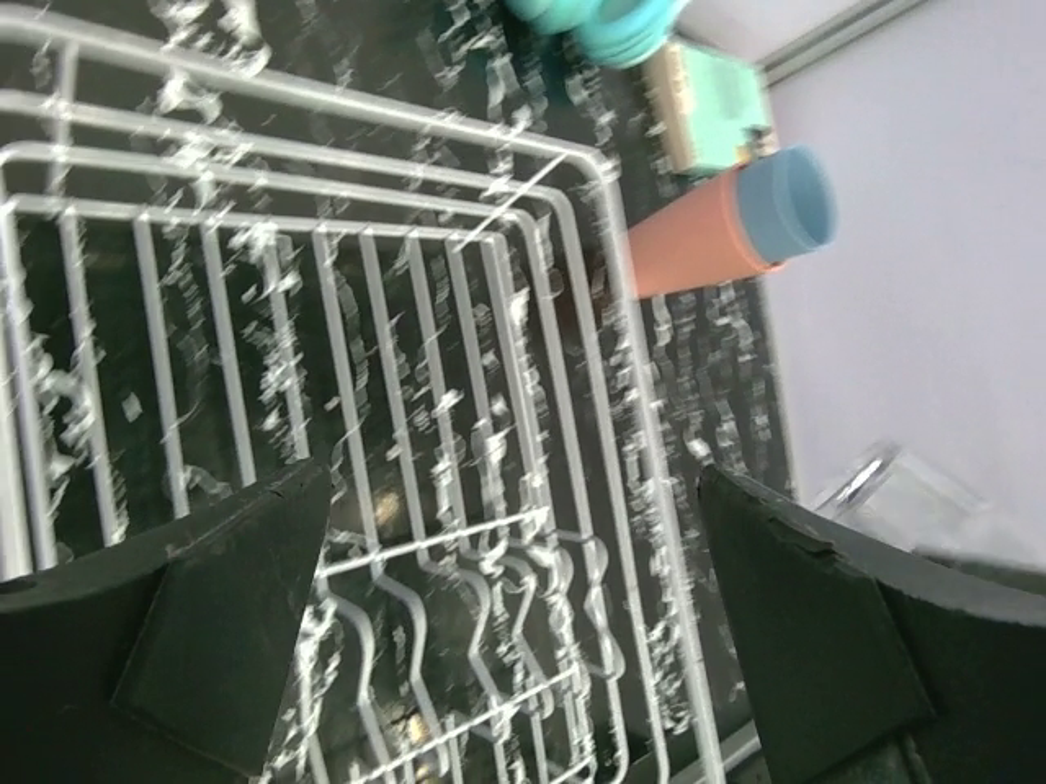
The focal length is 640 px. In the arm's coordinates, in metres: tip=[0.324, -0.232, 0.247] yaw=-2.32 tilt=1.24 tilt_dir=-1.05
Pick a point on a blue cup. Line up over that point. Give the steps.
Blue cup: at (786, 203)
Spot straight below the gripper: (214, 522)
Error right in the picture: about 0.296 m
Error up in the picture: about 0.228 m
Picture right, in the arm's axes = (cos(yaw), sin(yaw)) = (cos(-2.32), sin(-2.32)) = (-0.681, -0.732)
Picture up, in the arm's axes = (-sin(yaw), cos(yaw)) = (0.732, -0.681)
Move = error right * picture right + error up * picture up = 0.296 * (-0.681, -0.732) + 0.228 * (0.732, -0.681) = (-0.035, -0.372) m
Goal = tip + move = (0.324, -0.232) + (-0.035, -0.372) = (0.289, -0.604) m
Length of the move = sqrt((-0.035)^2 + (-0.372)^2) = 0.374 m
Already lined up (within 0.02 m)? 0.374 >= 0.02, so no
